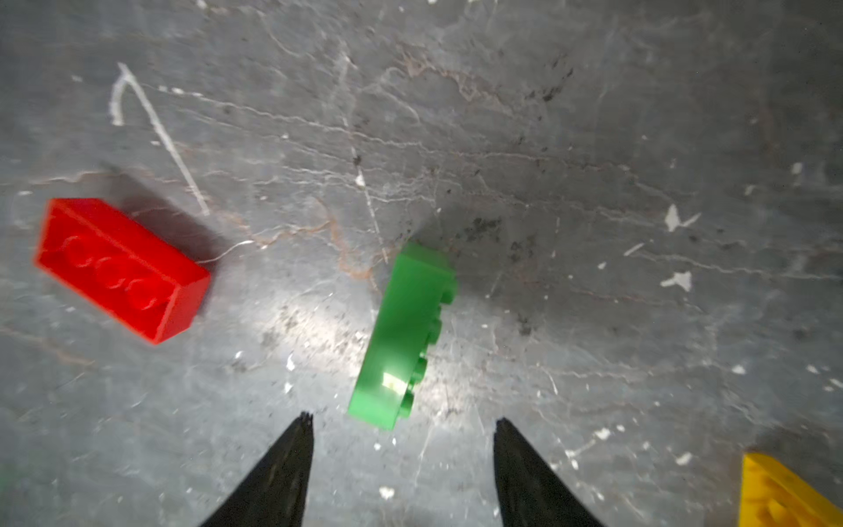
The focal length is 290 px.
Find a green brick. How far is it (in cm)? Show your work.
Position in the image: (406, 328)
Endpoints: (373, 328), (429, 345)
Apparent size = sqrt((429 - 373)^2 + (345 - 328)^2) = 59 px
Physical size ≈ 2.1 cm
Distance from the camera = focal length * physical size / apparent size = 290 * 2.1 / 59 = 10.3 cm
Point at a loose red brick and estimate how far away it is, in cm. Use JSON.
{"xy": [121, 269], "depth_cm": 12.8}
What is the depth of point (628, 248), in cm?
12.1
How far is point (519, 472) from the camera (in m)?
0.074
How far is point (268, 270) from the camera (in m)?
0.142
